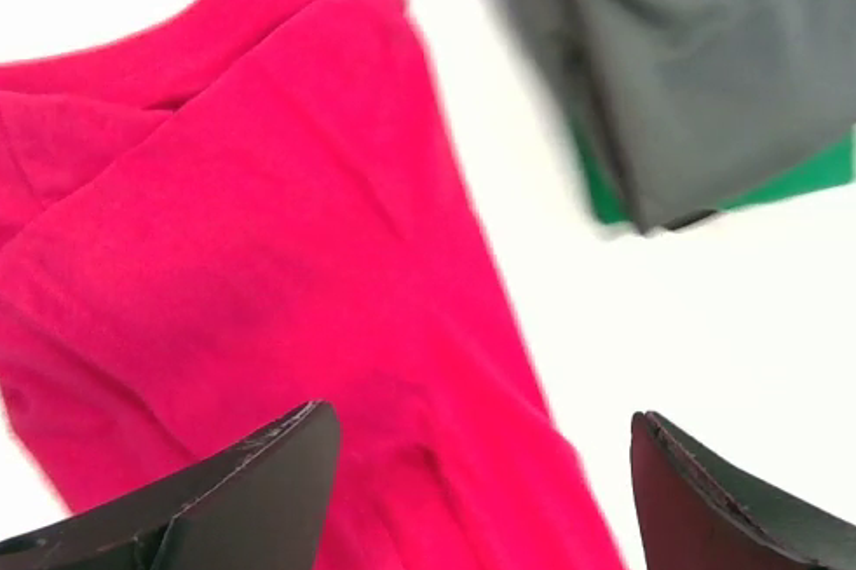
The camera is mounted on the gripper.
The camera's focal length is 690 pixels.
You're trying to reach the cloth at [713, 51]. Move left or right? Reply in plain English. Right for the cloth at [713, 51].
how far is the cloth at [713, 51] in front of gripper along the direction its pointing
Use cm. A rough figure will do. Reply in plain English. Something like 27 cm.
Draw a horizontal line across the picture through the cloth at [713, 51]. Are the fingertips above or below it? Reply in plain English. The fingertips appear below the cloth at [713, 51] in the picture.
